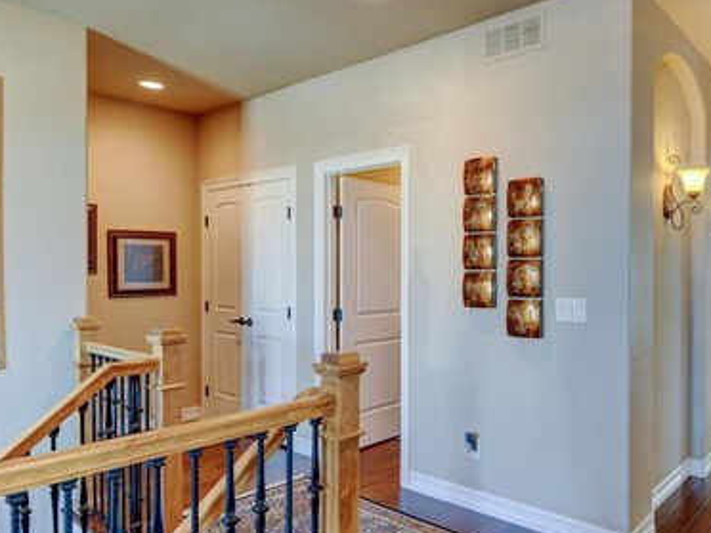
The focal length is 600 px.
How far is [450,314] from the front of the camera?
355 cm

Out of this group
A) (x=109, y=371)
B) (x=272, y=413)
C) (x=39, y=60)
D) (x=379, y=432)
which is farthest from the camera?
(x=379, y=432)

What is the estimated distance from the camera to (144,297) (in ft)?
17.6

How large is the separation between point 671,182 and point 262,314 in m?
3.17

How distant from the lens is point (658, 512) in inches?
122

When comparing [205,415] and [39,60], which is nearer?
[39,60]

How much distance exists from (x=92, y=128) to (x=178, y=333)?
2.59 metres

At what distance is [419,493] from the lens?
362 centimetres

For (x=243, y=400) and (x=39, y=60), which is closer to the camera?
(x=39, y=60)

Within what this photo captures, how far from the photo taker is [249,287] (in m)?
5.15

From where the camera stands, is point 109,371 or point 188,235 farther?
point 188,235

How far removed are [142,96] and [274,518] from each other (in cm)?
351

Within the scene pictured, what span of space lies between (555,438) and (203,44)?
3166 millimetres

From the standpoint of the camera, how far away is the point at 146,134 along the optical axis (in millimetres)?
5421

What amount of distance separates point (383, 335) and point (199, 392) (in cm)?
188

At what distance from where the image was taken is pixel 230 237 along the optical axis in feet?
17.6

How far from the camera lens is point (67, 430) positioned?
3.67m

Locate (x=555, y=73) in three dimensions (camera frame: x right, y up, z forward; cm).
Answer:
(103, 98, 305)

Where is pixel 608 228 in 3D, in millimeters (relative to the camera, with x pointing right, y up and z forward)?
(1225, 186, 2792)

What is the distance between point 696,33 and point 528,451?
262 centimetres

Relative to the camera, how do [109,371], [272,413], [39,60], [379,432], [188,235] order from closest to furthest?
1. [272,413]
2. [109,371]
3. [39,60]
4. [379,432]
5. [188,235]

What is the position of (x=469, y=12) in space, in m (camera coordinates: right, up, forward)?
(0.62, 1.35, 3.30)

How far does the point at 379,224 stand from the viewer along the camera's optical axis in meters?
4.78
